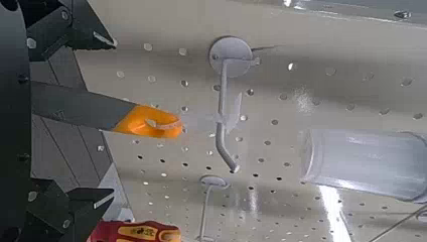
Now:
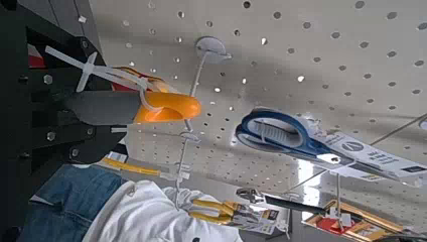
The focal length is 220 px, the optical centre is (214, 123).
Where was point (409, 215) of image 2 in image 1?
out of view
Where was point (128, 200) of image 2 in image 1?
out of view
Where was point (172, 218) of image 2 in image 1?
out of view
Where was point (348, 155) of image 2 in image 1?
out of view
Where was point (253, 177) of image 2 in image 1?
out of view
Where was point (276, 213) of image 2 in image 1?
out of view
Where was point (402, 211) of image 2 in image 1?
out of view
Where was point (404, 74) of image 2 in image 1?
hidden
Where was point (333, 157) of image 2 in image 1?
out of view
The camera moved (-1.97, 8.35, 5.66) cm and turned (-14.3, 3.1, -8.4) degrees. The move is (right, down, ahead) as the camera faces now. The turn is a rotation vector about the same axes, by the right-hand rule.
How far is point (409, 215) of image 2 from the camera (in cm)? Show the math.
Match in image 1: out of view, so can't triangulate
Depth by eye ≈ 50.5 cm
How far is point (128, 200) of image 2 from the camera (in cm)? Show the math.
Match in image 1: out of view, so can't triangulate
Depth by eye ≈ 84.9 cm
